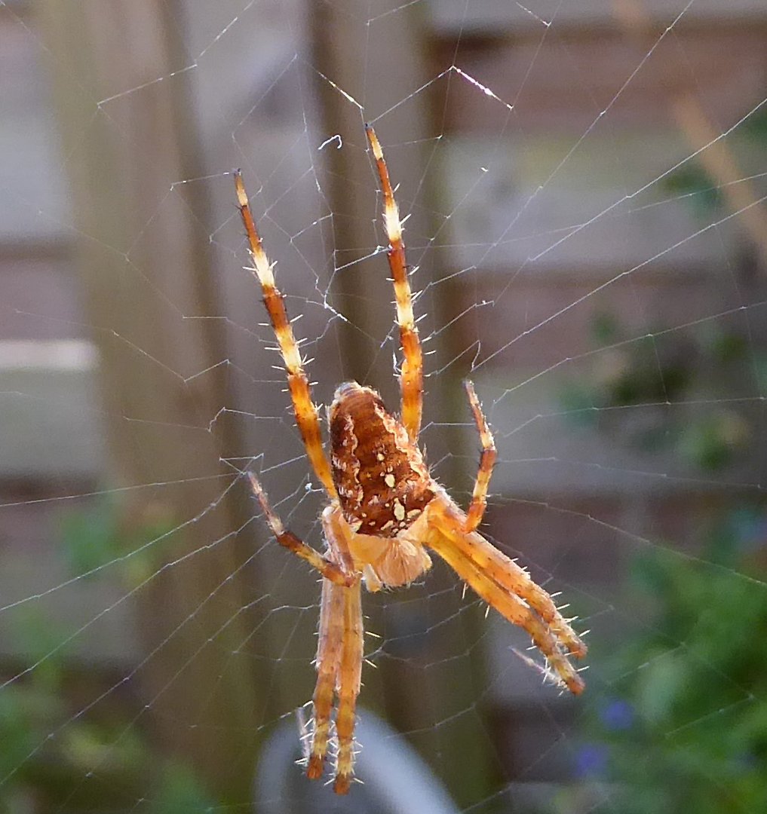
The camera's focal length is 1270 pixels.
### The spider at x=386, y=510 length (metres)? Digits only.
0.035

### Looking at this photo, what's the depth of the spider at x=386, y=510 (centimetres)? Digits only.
6.6

